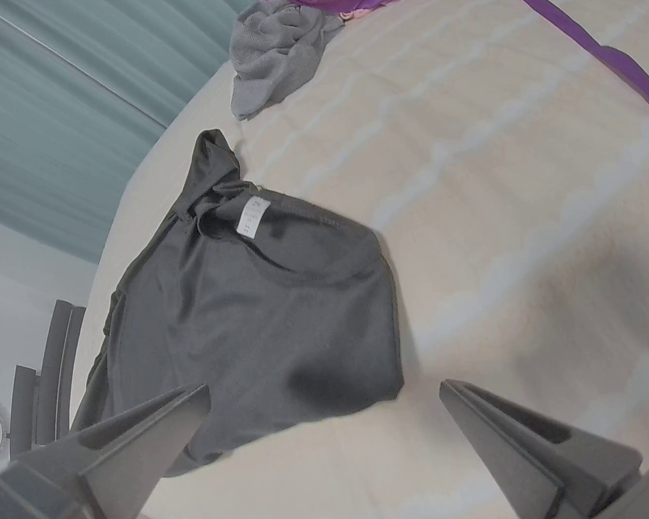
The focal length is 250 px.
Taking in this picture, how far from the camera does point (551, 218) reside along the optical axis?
0.318ft

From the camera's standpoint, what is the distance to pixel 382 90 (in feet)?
0.67

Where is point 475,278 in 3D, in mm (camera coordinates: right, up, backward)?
(73, -9, -111)

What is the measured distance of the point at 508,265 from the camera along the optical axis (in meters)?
0.10

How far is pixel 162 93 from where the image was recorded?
3.760 ft

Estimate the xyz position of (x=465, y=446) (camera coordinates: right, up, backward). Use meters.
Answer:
(0.062, -0.080, -0.086)

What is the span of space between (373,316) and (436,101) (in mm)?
163

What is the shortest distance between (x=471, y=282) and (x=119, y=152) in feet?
6.55

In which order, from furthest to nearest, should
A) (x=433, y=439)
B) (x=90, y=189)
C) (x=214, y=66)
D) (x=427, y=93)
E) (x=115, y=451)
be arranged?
(x=90, y=189), (x=214, y=66), (x=427, y=93), (x=433, y=439), (x=115, y=451)

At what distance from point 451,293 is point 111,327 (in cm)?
52.3

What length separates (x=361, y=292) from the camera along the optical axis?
13.7 centimetres

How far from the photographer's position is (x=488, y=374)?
93 mm

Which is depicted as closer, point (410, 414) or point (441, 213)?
point (410, 414)

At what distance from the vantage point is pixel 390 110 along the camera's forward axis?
187 millimetres

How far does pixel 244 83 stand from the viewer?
12.73 inches

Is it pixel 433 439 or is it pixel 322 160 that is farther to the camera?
pixel 322 160

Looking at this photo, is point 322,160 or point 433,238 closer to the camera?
point 433,238

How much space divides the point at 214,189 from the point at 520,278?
11.04 inches

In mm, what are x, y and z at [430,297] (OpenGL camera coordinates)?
(53, -19, -121)

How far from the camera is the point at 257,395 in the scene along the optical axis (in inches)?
5.49

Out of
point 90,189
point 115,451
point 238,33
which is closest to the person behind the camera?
point 115,451

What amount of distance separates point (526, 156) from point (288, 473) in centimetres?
22.9

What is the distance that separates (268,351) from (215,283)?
4.23 inches
